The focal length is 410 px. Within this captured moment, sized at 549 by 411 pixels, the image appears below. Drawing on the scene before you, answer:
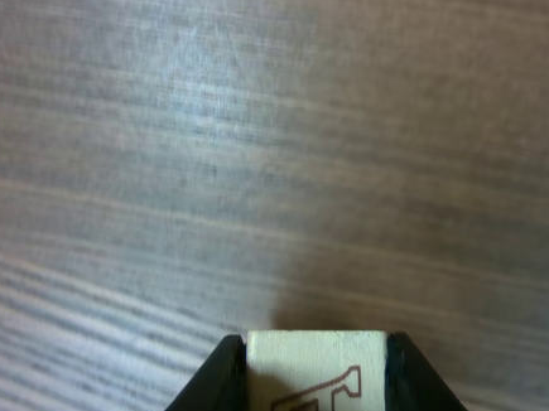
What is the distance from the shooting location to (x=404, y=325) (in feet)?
0.35

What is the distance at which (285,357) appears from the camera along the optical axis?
3.38 inches

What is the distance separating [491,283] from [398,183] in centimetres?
3.6

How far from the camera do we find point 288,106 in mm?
111

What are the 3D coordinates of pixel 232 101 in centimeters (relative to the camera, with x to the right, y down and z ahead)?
(-1.1, -2.8, 11.4)

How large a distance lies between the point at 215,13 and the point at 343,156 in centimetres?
5.2

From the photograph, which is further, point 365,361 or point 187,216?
point 187,216

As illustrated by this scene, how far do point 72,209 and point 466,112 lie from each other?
114 millimetres

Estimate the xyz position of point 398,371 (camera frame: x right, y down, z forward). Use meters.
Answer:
(0.024, 0.032, 0.076)

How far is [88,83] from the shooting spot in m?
0.12

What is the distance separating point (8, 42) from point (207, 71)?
0.198ft

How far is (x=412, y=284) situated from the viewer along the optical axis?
107 millimetres

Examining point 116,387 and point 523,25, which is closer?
point 523,25

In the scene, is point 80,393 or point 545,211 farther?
point 80,393

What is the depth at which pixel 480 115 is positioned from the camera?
10.0 centimetres

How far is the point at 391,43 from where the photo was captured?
104 mm

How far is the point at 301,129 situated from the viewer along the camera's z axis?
110mm

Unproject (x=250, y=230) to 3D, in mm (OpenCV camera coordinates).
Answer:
(-6, 7, 115)

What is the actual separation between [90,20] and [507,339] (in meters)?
0.14

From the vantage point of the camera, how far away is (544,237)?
0.10 metres

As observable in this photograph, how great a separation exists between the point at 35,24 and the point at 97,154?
41 mm
